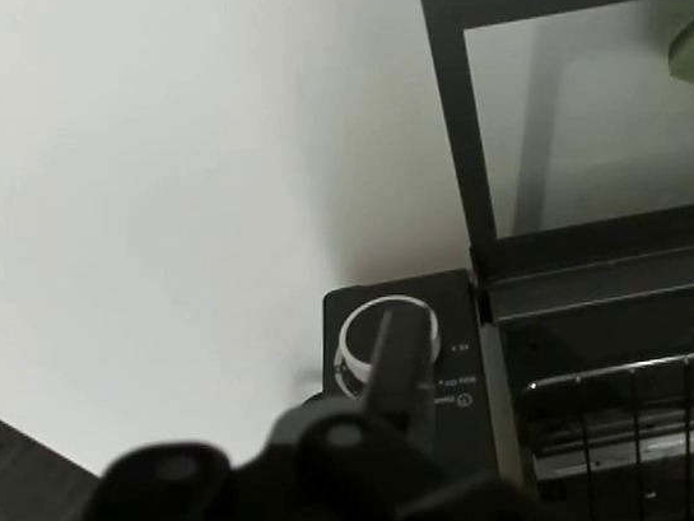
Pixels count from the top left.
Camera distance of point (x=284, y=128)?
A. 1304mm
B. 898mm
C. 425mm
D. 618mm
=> C
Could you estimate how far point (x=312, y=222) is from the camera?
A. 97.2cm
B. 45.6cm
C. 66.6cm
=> B
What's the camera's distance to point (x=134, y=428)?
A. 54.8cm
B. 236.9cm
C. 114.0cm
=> A
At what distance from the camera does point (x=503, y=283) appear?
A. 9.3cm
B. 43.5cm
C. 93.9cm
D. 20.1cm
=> B
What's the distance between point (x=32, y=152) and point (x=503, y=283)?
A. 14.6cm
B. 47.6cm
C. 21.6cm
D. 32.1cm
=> C
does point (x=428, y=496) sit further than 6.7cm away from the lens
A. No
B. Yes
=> B
